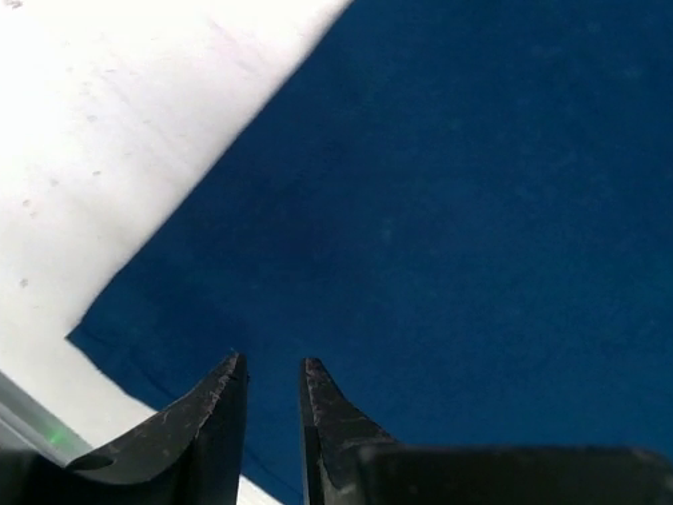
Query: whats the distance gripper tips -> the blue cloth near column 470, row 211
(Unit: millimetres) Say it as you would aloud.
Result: eighty-nine millimetres
